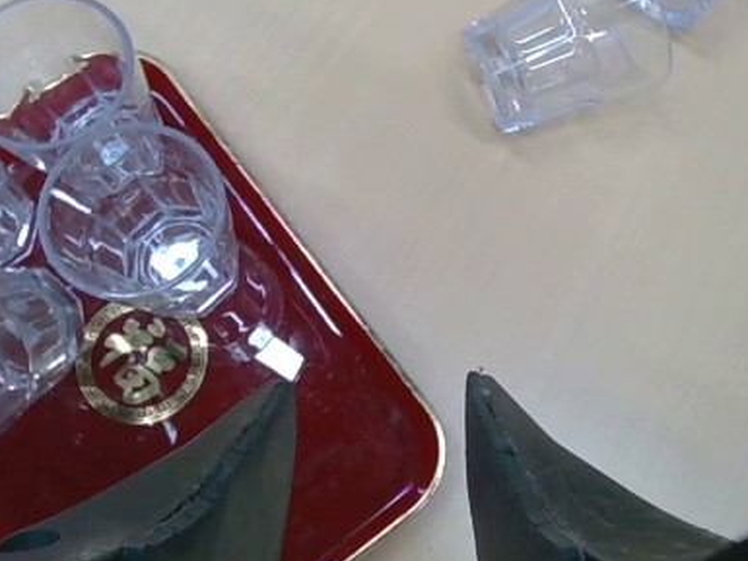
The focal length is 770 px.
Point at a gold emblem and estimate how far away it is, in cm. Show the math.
Location: (140, 360)
Edge pixels: (129, 424), (152, 315)
Size in the image = √((152 - 129)² + (424 - 315)²) = 111 px
True size ≈ 4.6 cm
Depth = focal length × true size / size in the image = 770 × 4.6 / 111 = 31.9 cm
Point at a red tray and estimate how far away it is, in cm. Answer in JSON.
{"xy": [370, 461], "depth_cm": 30.8}
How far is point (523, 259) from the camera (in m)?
0.33
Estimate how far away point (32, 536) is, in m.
0.07
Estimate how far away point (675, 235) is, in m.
0.34
